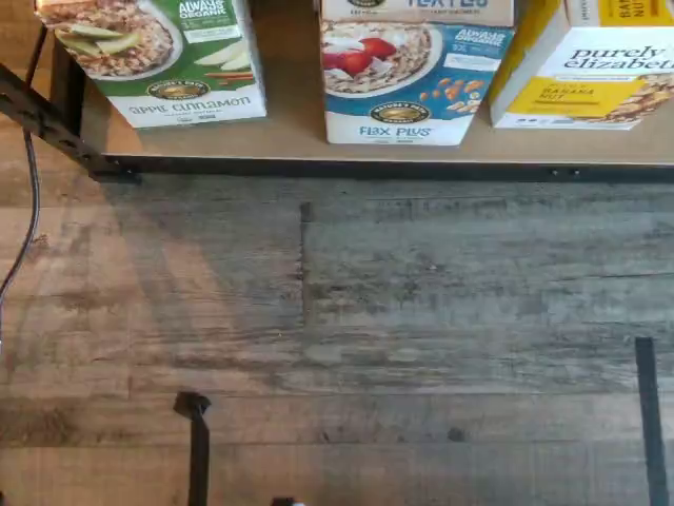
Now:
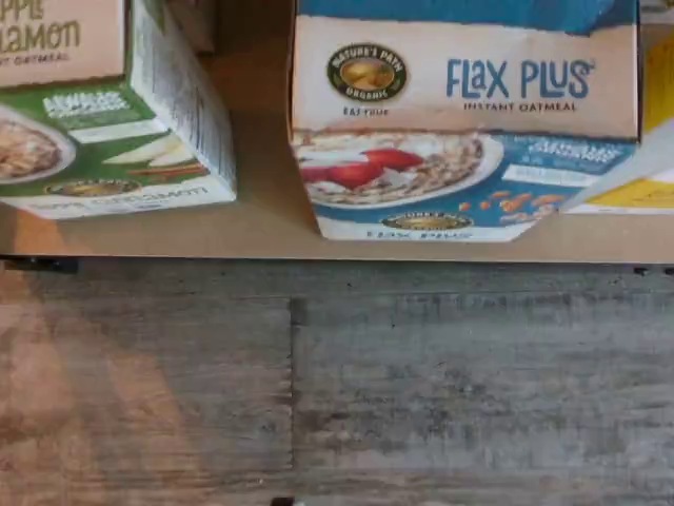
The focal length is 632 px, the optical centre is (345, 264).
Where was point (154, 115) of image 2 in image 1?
[236, 21]
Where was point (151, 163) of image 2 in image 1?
[222, 67]
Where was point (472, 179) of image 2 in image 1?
[426, 68]
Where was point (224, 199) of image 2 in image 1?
[259, 114]
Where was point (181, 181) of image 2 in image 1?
[236, 88]
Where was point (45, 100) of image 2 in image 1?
[181, 4]
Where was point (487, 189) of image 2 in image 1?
[436, 77]
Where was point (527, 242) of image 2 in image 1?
[470, 148]
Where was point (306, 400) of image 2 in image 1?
[313, 276]
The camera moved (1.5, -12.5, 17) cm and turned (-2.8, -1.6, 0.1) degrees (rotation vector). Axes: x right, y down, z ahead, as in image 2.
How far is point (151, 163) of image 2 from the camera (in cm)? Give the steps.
Match in image 1: (222, 67)
Lens distortion: small
Without the rotation = (222, 67) rotated by (2.8, 1.6, -0.1) degrees = (238, 34)
Shift in y = 34 - 163 = -129 px
Pixels from centre = 34 - 264 = -230 px
Depth = (focal length × move down - pixels from centre × move ahead) / shift = (632 × (-12.5) - (-230) × 17) / (-129) = (-7900 - (-3910)) / (-129) = -3990 / (-129) = 30.9 cm
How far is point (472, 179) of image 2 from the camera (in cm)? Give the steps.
Match in image 1: (426, 68)
Lens distortion: small
Without the rotation = (426, 68) rotated by (2.8, 1.6, -0.1) degrees = (445, 33)
Shift in y = 33 - 179 = -146 px
Pixels from centre = 33 - 264 = -231 px
Depth = (focal length × move down - pixels from centre × move ahead) / shift = (632 × (-12.5) - (-231) × 17) / (-146) = (-7900 - (-3927)) / (-146) = -3973 / (-146) = 27.2 cm
